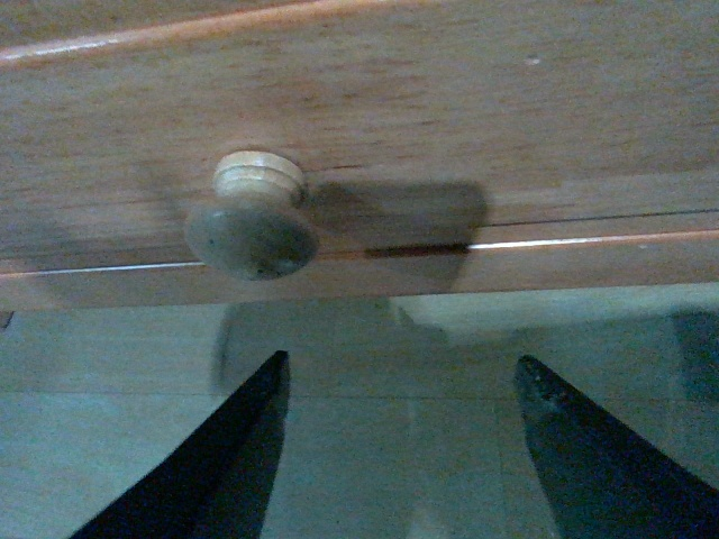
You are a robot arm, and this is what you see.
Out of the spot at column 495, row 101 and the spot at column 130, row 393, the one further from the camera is the spot at column 130, row 393.
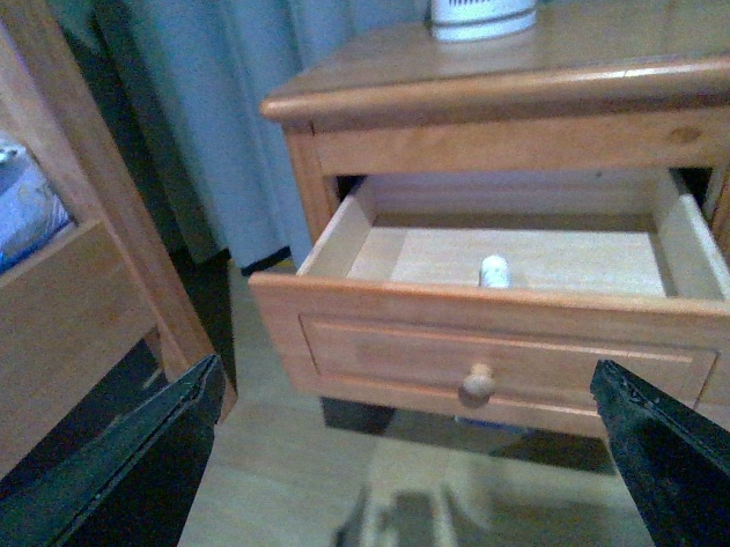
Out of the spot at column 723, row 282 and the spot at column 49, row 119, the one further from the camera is the spot at column 49, row 119.
